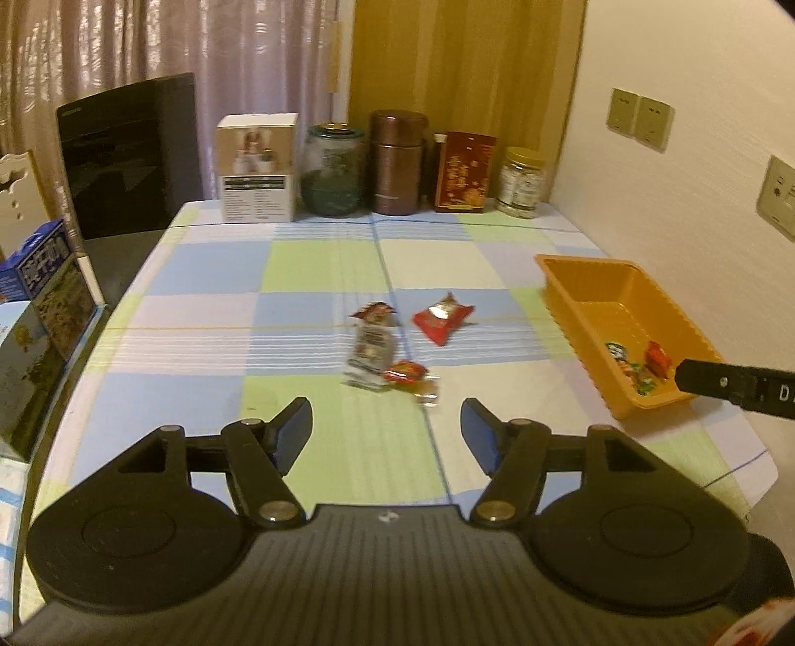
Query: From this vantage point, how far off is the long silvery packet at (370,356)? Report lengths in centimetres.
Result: Around 37.9 cm.
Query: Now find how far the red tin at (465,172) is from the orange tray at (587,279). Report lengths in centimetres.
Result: approx 32.2 cm
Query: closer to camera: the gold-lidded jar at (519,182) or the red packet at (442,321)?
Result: The red packet, it seems.
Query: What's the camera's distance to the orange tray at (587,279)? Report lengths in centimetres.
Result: Roughly 49.9 cm.
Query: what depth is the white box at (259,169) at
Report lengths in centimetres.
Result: The depth is 57.2 cm.
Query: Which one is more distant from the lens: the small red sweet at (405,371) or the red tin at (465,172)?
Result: The red tin sits farther back.
